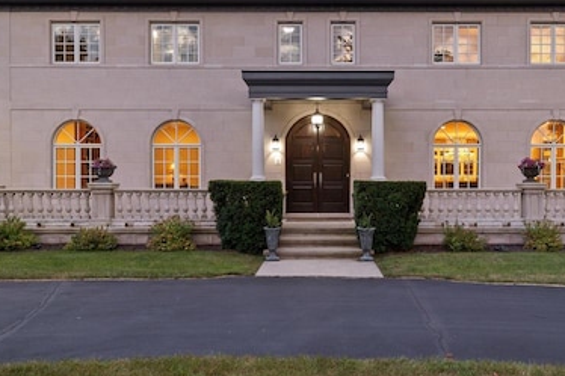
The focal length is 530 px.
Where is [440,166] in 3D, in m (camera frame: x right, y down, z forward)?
(4.84, -0.64, 15.81)

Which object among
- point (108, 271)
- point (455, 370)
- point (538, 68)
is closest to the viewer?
point (455, 370)

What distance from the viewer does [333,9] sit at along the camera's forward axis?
52.0 ft

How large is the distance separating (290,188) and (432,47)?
240 inches

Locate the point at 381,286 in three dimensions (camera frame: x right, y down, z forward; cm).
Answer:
(173, 171, 908)

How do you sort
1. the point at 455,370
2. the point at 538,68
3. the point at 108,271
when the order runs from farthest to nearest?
the point at 538,68
the point at 108,271
the point at 455,370

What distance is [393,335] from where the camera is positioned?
6239mm

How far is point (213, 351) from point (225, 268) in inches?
189

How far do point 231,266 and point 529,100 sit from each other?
34.8 ft

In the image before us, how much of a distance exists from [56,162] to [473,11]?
13419mm

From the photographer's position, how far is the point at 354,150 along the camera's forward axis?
1607 centimetres

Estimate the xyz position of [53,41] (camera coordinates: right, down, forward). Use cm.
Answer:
(-685, -441, 1633)

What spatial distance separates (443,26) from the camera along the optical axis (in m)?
15.8

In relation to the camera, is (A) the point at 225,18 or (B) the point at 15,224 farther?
(A) the point at 225,18

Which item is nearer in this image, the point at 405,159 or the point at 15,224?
the point at 15,224

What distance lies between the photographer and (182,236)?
1286cm

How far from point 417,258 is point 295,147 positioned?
6.34 m

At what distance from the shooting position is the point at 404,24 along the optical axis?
15719 millimetres

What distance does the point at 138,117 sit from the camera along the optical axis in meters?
16.1

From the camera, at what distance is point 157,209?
13.5m

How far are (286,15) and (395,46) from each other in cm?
342

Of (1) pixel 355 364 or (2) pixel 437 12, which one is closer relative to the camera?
(1) pixel 355 364

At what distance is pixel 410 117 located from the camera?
15692 mm
